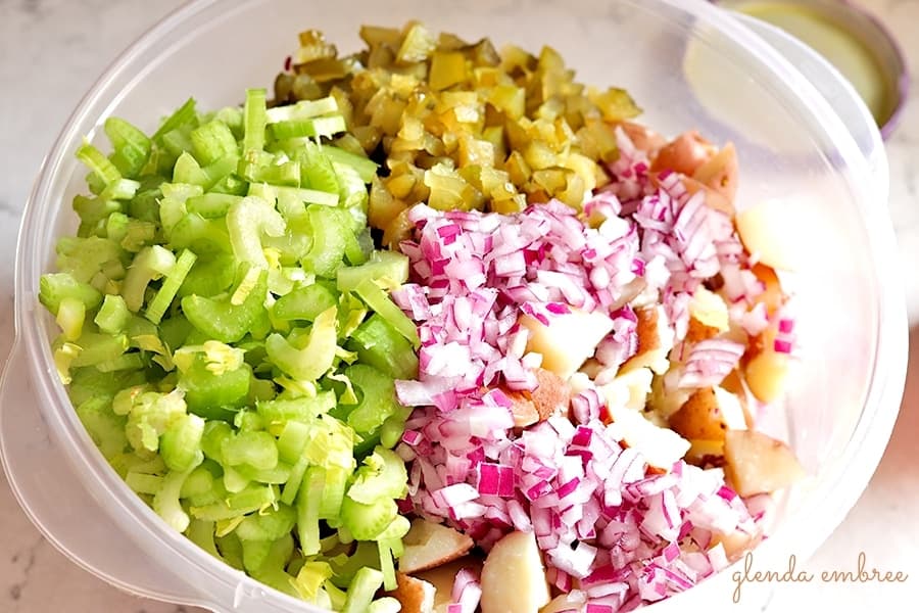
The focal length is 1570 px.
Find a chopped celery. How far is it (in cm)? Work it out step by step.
Position in the image: (309, 510)
Endpoints: (307, 555), (312, 466)
Apparent span = √((312 − 307)² + (555 − 466)²) = 89 px
Physical span ≈ 2.4 cm
Depth = focal length × physical span ÷ apparent span = 1570 × 2.4 ÷ 89 = 42.3 cm
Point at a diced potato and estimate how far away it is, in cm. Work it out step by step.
Position in the image: (567, 339)
Endpoints: (527, 349), (612, 327)
Apparent span = √((612 − 527)² + (349 − 327)²) = 88 px
Physical span ≈ 2.6 cm
Depth = focal length × physical span ÷ apparent span = 1570 × 2.6 ÷ 88 = 46.4 cm
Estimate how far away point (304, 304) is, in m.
0.437
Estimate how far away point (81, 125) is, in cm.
49.9
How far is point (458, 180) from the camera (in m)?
0.481
